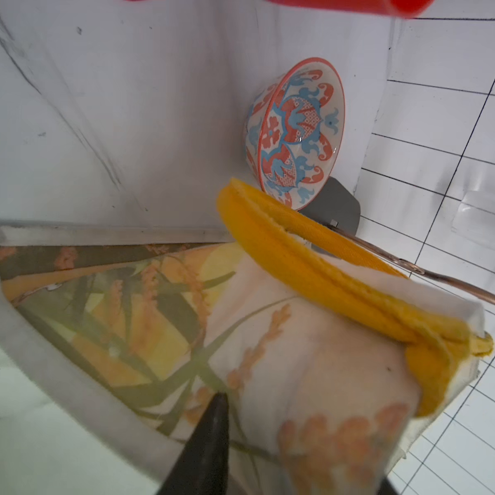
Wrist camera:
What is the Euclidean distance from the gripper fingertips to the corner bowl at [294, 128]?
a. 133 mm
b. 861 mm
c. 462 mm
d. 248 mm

d

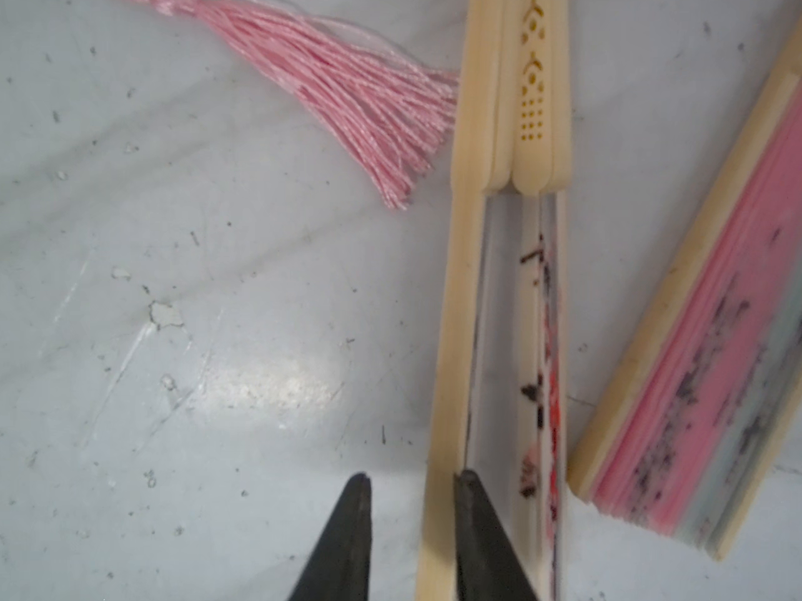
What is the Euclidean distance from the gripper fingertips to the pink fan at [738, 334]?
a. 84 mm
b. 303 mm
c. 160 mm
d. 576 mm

a

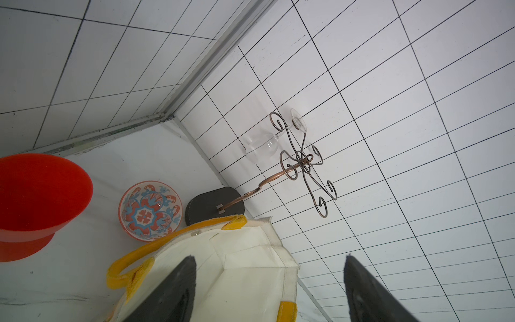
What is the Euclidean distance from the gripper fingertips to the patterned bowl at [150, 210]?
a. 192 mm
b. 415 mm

b

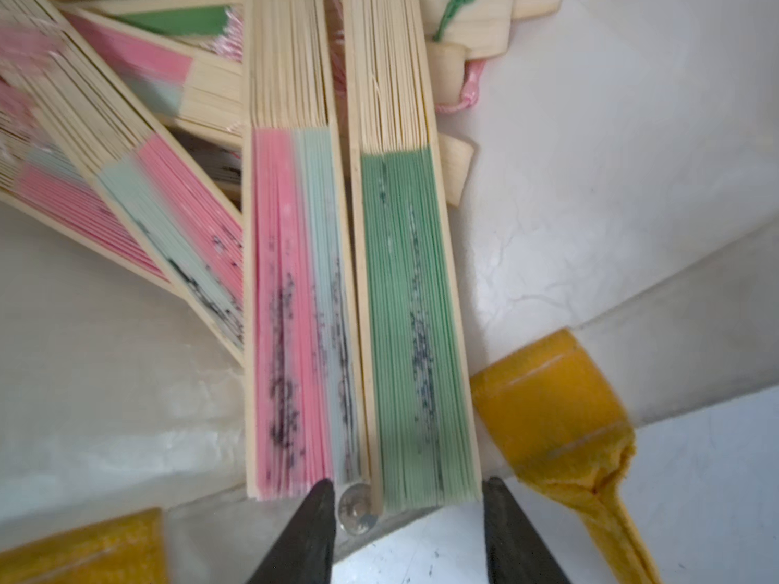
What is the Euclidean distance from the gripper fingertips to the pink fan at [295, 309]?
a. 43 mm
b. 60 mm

b

